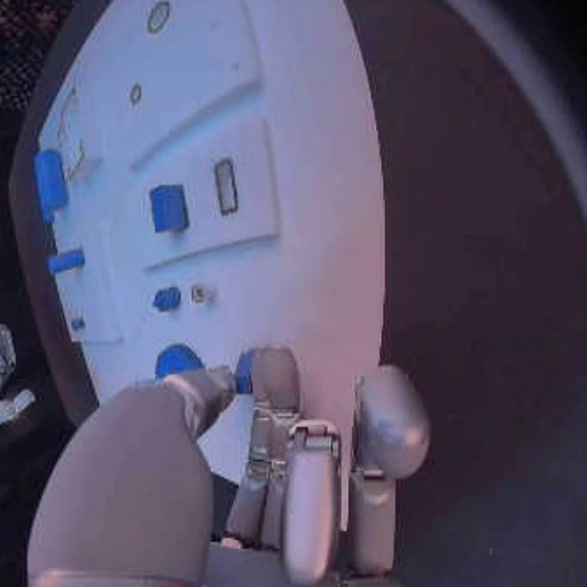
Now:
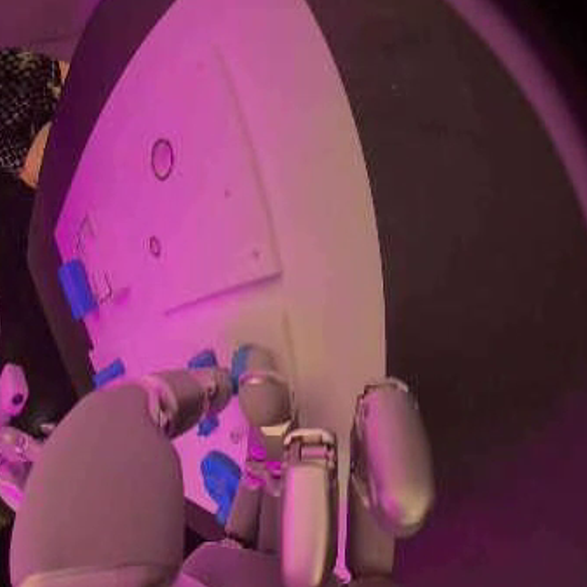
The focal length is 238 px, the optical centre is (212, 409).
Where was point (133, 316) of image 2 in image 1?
[101, 186]
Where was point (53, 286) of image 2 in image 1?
[28, 201]
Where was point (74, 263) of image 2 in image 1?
[51, 153]
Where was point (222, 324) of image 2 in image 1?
[194, 152]
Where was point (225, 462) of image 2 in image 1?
[182, 350]
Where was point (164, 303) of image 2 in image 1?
[135, 151]
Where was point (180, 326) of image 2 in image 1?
[148, 173]
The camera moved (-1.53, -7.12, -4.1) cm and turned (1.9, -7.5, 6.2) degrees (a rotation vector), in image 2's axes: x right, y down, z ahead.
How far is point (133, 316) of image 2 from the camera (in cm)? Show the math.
Match in image 1: (101, 186)
Lens distortion: too large to triangulate
Depth by eye ≈ 22.5 cm
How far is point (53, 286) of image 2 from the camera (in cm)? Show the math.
Match in image 1: (28, 201)
Lens distortion: too large to triangulate
Depth by eye ≈ 41.1 cm
